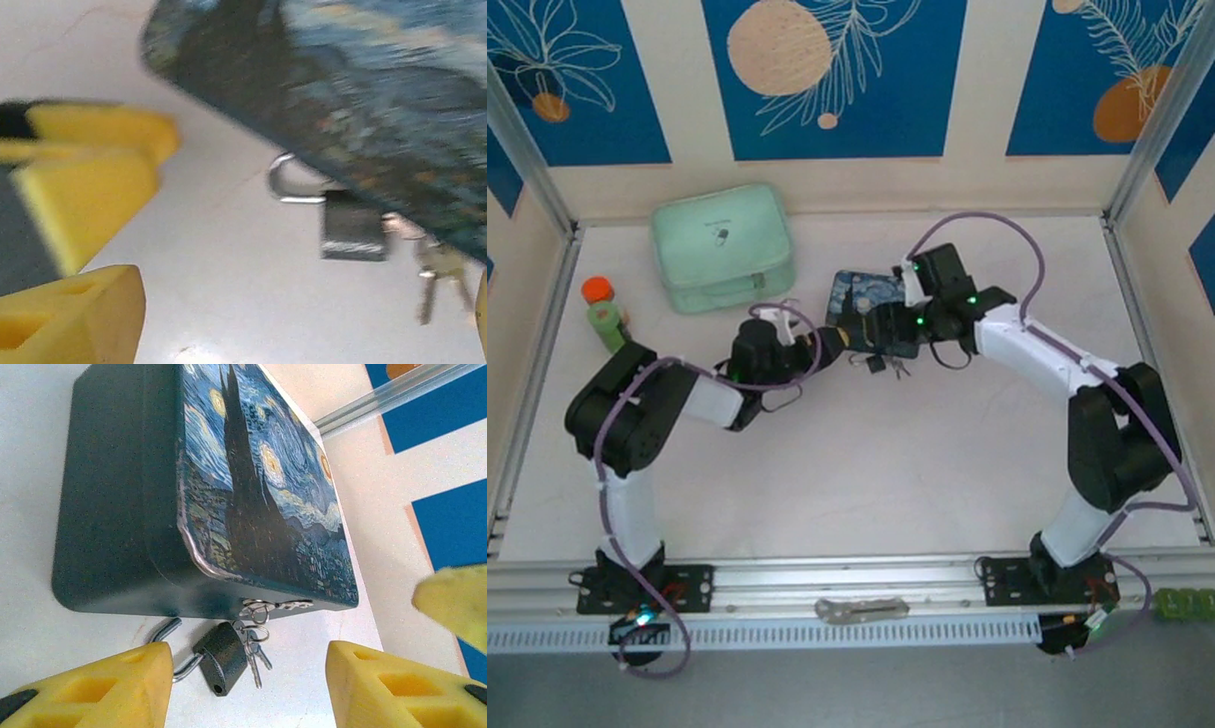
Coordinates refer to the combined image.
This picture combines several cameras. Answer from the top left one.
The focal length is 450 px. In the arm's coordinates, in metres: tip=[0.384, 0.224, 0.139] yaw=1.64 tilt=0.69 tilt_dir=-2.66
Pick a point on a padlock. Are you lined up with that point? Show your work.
Padlock: pixel (353, 224)
Spot straight below the gripper: (392, 241)
Error right in the image ~ -0.017 m
Error up in the image ~ 0.007 m
Image right, in the arm's axes = (cos(yaw), sin(yaw)) = (cos(1.64), sin(1.64)) = (-0.069, 0.998)
Image up, in the arm's axes = (-sin(yaw), cos(yaw)) = (-0.998, -0.069)
Move = error right * image right + error up * image up = -0.017 * (-0.069, 0.998) + 0.007 * (-0.998, -0.069) = (-0.006, -0.017) m
New position = tip + move = (0.384, 0.224) + (-0.006, -0.017) = (0.378, 0.207) m
Length of the move = sqrt((-0.006)**2 + (-0.017)**2) = 0.018 m
Lined up (within 0.02 m)? 0.018 < 0.02, so yes
